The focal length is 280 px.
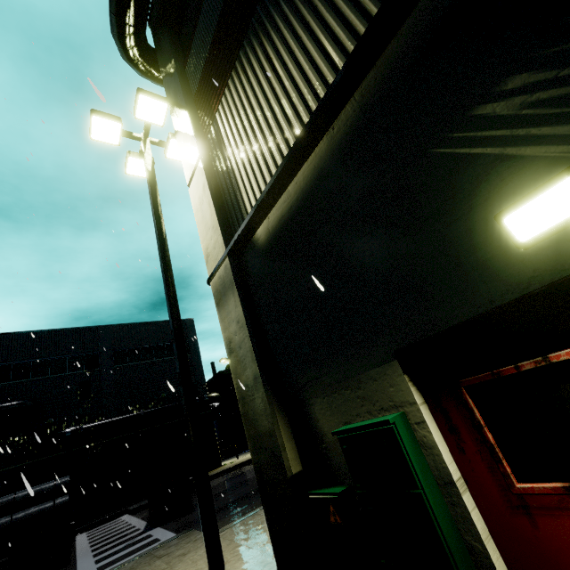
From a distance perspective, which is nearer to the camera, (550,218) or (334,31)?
(550,218)

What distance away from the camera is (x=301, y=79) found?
364 centimetres

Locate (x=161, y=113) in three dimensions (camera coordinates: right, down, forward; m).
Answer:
(-3.10, -4.30, 7.16)

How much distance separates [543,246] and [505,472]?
5.25ft

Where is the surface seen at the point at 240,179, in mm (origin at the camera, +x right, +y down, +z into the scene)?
(-766, -1833, 4949)

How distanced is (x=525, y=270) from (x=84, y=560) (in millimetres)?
17048

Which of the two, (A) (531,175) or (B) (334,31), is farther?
(B) (334,31)

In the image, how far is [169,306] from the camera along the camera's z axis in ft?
18.2

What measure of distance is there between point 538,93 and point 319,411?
3.39 metres

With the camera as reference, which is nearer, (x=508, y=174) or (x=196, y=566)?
(x=508, y=174)

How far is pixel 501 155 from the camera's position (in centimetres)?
196

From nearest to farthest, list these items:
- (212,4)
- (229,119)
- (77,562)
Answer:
1. (229,119)
2. (212,4)
3. (77,562)

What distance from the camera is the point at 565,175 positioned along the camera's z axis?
1578 millimetres

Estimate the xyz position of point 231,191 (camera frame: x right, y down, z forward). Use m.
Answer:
(-0.99, -1.73, 5.25)

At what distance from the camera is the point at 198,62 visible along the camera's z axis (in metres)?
6.54

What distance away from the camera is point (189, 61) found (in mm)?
7027

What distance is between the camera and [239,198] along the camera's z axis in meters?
5.00

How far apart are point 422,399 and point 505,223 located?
1578 millimetres

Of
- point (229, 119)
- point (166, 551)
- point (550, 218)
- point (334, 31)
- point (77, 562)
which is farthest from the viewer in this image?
point (77, 562)

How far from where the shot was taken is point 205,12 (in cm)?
618

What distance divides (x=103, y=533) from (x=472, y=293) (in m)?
22.0

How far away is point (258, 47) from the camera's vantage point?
445 centimetres

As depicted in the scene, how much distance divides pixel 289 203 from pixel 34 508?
16.5 meters
